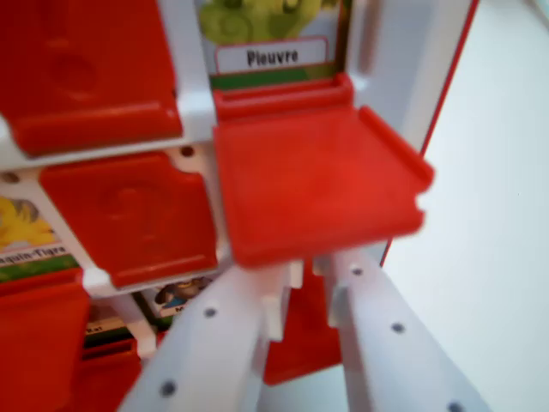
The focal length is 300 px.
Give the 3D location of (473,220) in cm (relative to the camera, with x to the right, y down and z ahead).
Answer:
(9.4, 1.1, 14.4)

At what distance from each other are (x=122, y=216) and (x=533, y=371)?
0.629 ft

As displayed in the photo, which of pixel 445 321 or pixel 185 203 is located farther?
pixel 445 321

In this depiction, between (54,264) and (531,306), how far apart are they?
7.71 inches

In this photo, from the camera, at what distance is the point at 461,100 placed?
15.1cm

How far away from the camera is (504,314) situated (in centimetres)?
14.1

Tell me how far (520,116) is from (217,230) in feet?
0.561

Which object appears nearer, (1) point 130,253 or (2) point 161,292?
(1) point 130,253

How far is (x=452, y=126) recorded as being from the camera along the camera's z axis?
0.148 meters

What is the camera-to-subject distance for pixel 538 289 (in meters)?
0.145

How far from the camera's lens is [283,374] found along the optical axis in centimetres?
9.0

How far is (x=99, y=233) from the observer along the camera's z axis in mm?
63

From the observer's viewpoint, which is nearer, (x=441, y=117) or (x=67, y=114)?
(x=67, y=114)

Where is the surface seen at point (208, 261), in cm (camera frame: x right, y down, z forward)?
(-1.8, 1.6, 7.6)

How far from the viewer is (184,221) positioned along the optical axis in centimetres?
6.7

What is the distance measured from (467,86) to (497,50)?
3.0cm

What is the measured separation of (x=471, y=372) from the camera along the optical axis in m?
0.135
